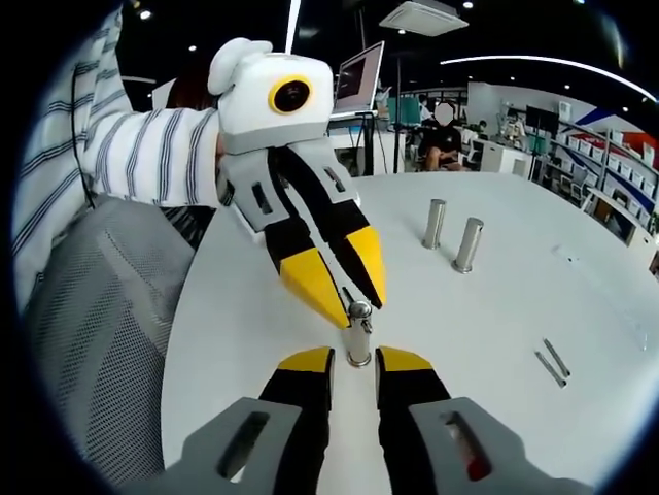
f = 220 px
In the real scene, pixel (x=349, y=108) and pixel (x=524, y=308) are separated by 73.2 centimeters, point to point.
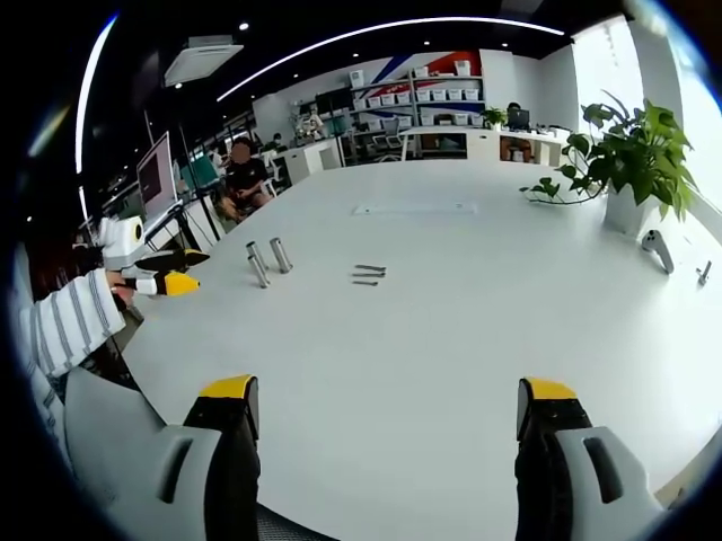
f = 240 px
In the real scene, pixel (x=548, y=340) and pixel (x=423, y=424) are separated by 16.9 centimeters, point to point.
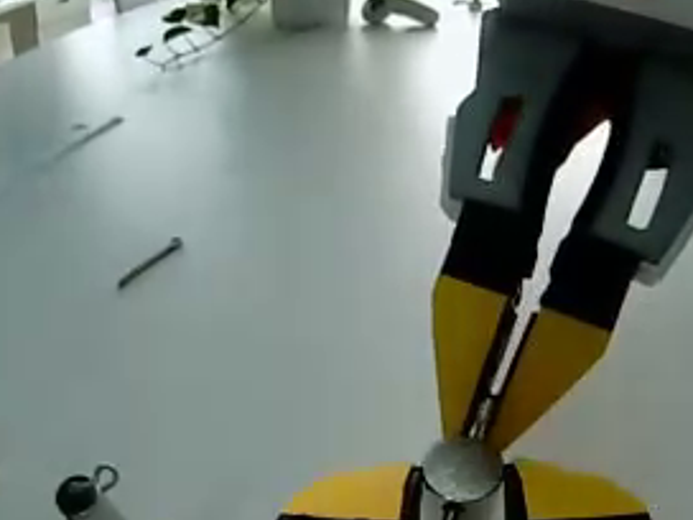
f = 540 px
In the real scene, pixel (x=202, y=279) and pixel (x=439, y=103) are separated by 30.3 centimeters, point to point.
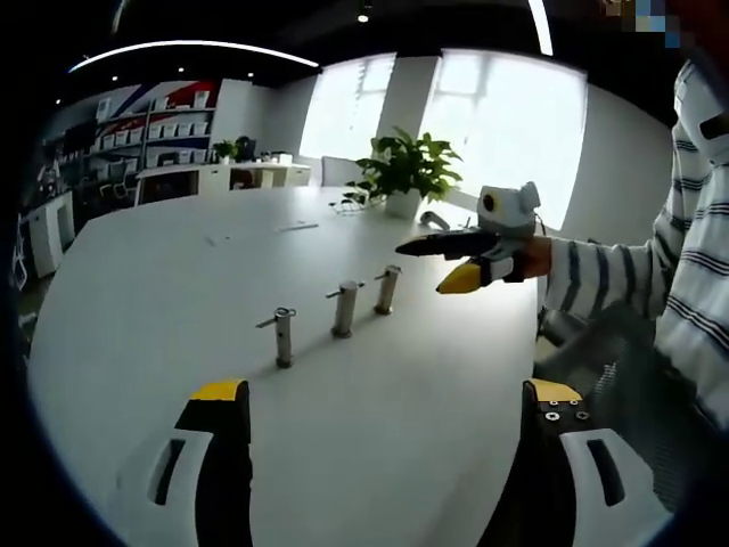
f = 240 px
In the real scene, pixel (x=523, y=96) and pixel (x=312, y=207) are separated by 252.2 centimeters, point to point.
